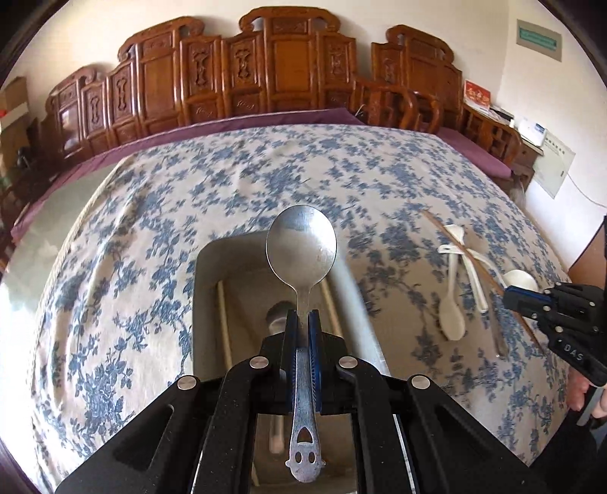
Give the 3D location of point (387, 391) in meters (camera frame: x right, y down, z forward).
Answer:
(0.027, 0.042, 0.062)

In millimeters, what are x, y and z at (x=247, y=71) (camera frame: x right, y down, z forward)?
(-280, -934, 864)

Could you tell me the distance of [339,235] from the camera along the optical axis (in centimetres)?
28.0

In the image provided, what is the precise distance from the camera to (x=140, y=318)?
0.640 feet

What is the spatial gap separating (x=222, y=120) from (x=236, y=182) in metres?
0.862

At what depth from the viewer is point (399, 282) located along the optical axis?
0.238 m

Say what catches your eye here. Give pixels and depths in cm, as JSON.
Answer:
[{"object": "open grey box", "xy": [213, 258], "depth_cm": 20.0}, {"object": "pale chopsticks", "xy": [224, 323], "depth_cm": 19.9}]

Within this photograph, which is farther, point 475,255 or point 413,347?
point 475,255

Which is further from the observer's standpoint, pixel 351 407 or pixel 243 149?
pixel 243 149

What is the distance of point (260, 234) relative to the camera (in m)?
0.207

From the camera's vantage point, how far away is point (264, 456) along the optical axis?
0.421ft

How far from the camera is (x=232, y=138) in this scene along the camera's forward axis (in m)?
0.491

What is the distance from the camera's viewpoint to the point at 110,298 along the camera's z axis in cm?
20.6

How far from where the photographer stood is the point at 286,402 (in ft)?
0.220

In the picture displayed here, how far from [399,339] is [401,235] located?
14.4 centimetres

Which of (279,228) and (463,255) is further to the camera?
(463,255)

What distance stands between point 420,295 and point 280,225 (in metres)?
0.174

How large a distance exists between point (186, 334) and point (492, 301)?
349 millimetres
